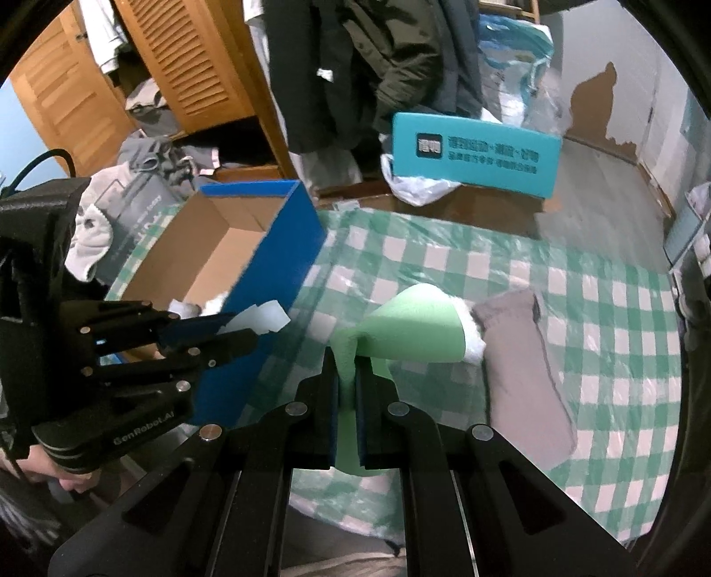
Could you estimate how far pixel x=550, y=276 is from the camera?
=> Approximately 28.9cm.
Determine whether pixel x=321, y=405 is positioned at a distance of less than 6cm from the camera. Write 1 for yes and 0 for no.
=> 0
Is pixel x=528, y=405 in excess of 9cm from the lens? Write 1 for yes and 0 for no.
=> 1
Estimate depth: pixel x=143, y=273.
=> Approximately 34.2cm.
